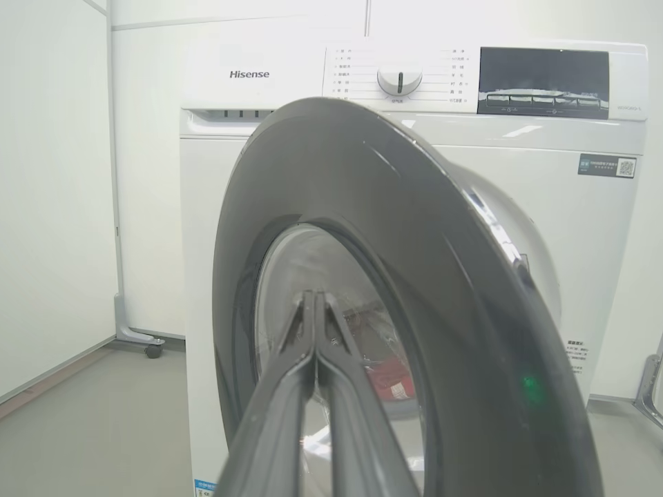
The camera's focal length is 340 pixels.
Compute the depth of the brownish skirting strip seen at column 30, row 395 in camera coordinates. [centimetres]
Roughly 80.0 centimetres from the viewpoint.

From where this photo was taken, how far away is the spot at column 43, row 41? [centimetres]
Roughly 74.0 centimetres from the viewpoint.

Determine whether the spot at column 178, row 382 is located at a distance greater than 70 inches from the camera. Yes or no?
No.

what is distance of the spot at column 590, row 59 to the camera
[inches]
I'd estimate 16.6 inches.

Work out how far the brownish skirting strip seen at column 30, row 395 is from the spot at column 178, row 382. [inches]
Around 14.8 inches.

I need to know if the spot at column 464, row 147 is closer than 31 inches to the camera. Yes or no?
Yes.

